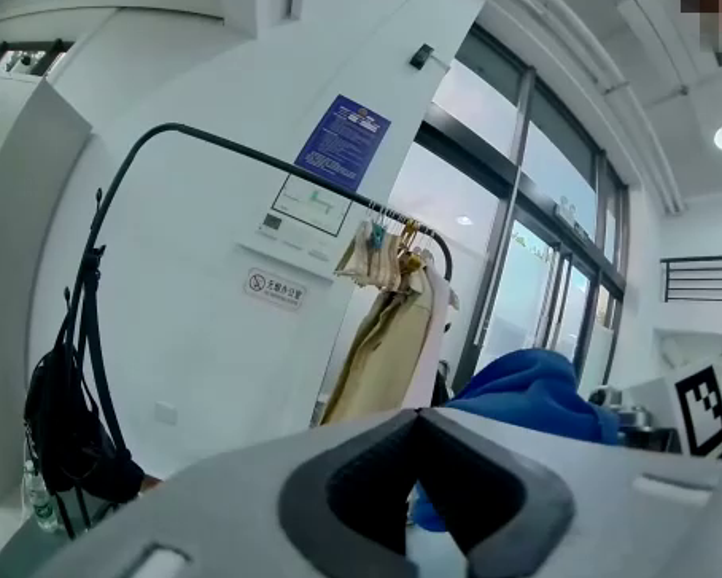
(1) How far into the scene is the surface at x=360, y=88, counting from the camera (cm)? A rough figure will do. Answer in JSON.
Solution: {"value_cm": 106}
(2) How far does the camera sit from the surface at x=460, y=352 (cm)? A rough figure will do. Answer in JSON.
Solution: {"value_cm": 155}
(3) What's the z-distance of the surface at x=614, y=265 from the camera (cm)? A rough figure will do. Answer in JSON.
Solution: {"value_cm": 221}
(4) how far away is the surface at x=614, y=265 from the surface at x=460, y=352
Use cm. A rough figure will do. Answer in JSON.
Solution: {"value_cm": 305}
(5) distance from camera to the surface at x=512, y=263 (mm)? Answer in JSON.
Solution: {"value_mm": 1675}
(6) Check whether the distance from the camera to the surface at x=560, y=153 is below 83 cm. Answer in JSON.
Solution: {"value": false}
